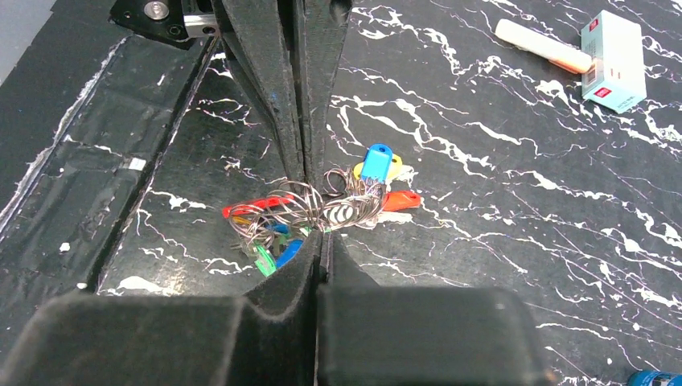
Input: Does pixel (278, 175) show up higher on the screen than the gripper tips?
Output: yes
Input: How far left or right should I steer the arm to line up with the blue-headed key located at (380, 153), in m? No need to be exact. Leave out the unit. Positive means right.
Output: 0.04
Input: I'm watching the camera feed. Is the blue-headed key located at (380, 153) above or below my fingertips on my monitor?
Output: above
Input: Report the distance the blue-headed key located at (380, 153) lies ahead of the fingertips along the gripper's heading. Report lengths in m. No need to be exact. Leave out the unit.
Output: 0.14
